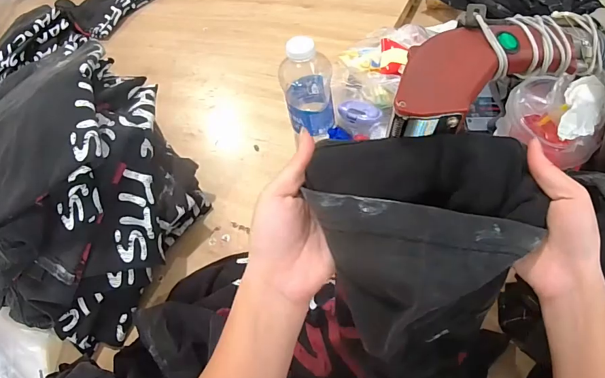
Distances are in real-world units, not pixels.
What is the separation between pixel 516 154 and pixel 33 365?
66.5 centimetres

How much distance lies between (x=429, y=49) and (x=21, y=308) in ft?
1.801

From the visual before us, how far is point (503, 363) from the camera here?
43.6 cm

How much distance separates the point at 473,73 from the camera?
0.904ft

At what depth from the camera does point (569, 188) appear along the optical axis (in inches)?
10.09

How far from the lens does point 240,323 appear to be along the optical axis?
1.005ft

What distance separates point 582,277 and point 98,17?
1.218 meters

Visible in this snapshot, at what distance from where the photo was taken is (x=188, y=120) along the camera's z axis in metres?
0.729

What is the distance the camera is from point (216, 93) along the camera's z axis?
0.754m

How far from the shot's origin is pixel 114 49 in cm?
93.0

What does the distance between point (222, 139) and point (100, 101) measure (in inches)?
9.01

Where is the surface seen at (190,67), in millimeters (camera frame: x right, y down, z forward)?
(-231, -247, 811)

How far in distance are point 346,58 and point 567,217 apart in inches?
16.34

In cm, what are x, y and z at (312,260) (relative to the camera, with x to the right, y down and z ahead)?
(0.7, 5.1, 30.2)

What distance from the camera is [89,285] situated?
1.624 ft

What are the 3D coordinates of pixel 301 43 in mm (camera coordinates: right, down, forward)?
(-3, -162, 447)

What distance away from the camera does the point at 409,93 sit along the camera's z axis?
262 millimetres
